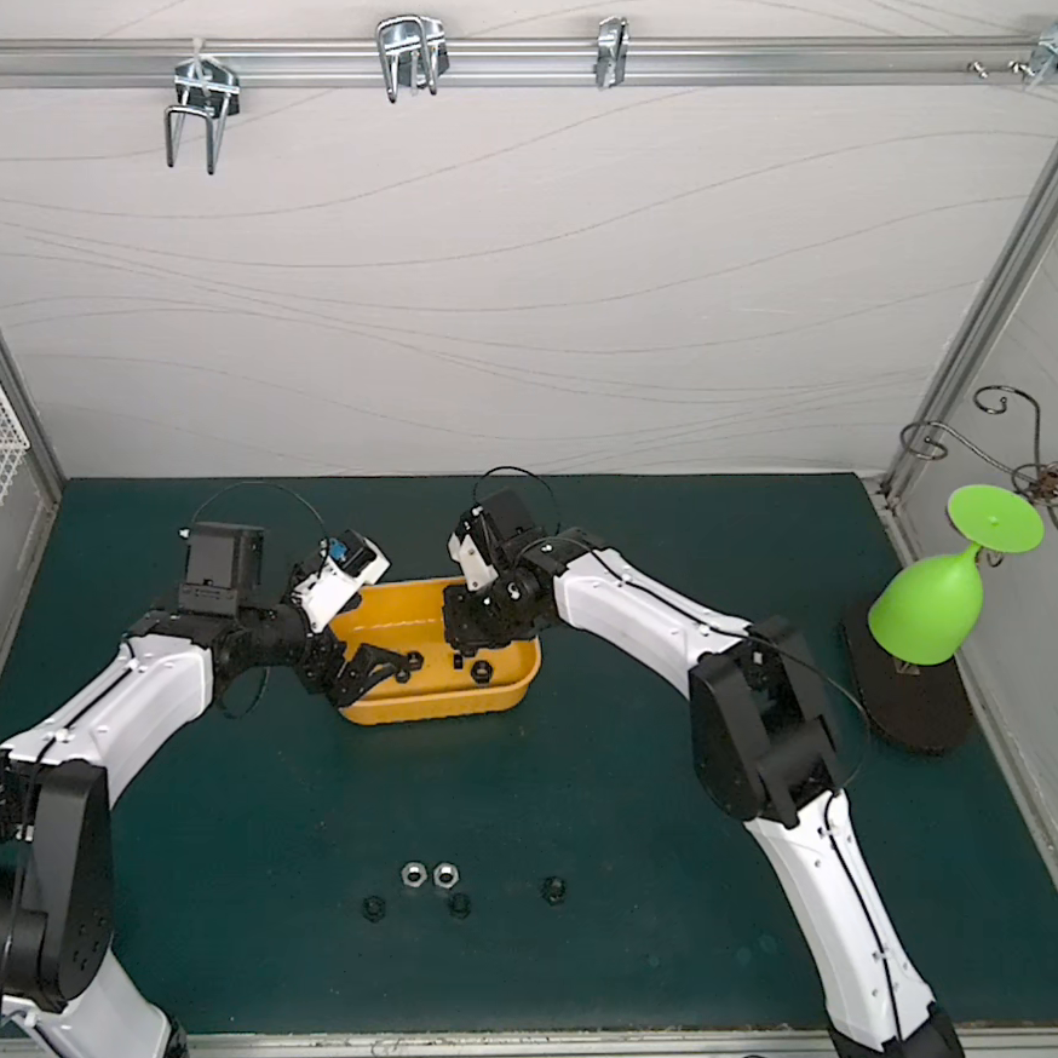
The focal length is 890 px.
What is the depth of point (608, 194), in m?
0.932
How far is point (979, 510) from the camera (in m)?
0.750
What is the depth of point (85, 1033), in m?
0.543
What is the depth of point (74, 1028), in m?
0.536
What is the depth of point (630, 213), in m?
0.963
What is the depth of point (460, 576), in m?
0.966
